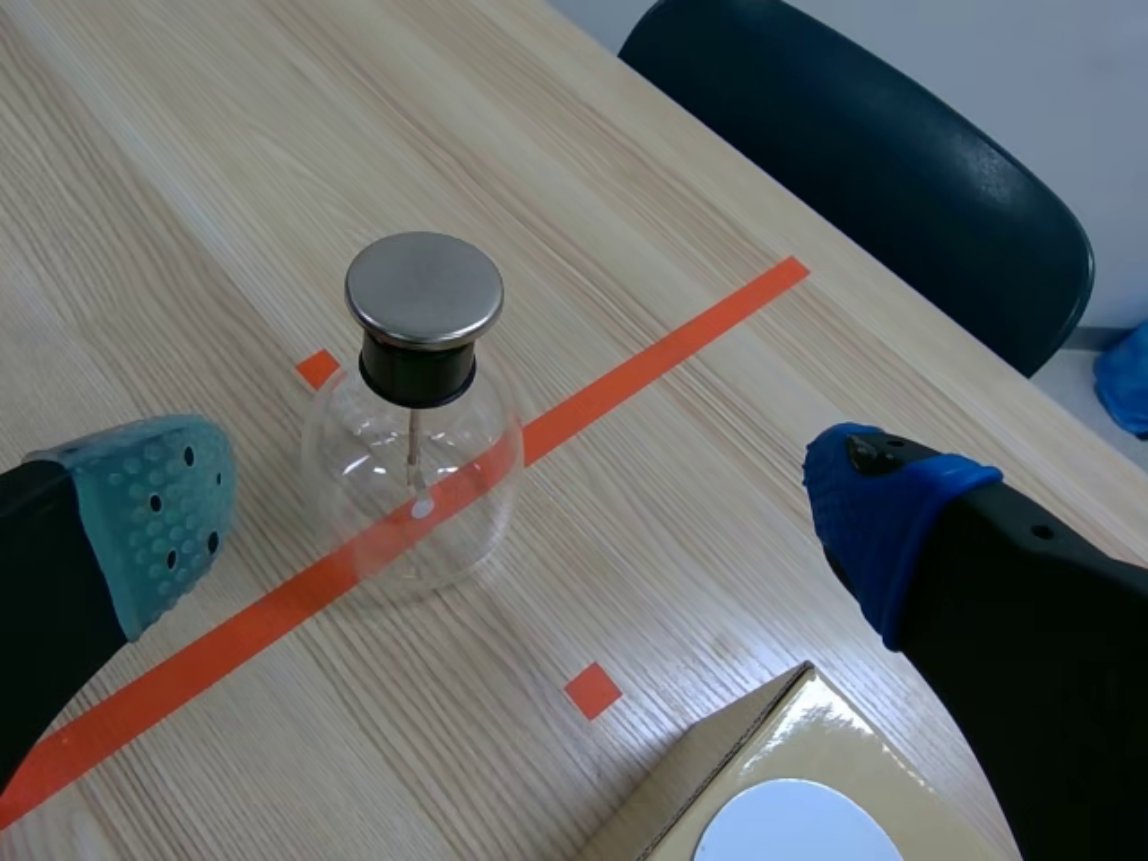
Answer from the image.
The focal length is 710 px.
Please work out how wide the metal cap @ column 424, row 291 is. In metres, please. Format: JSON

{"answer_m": 0.048}

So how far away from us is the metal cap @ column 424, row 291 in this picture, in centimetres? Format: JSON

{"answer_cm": 22.0}

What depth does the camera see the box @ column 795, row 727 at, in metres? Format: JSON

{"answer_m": 0.218}

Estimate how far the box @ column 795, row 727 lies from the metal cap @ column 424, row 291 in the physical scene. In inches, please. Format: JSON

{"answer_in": 7.1}

